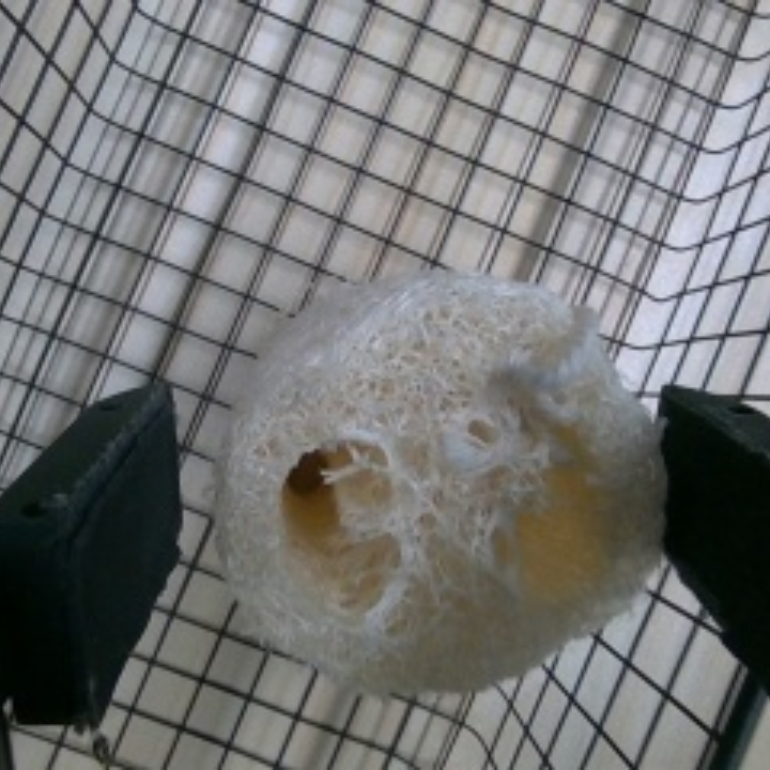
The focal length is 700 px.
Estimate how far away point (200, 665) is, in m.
0.17
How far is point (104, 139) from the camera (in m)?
0.17
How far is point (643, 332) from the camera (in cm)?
17.7
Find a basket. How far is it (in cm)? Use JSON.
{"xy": [104, 171], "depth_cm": 16.8}
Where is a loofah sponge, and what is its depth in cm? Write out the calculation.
Pixel: (441, 492)
Opposite edges: (222, 482), (662, 482)
Size in the image = 662 - 222 = 440 px
Physical size ≈ 5.4 cm
Distance = focal length × physical size / size in the image = 700 × 5.4 / 440 = 8.6 cm
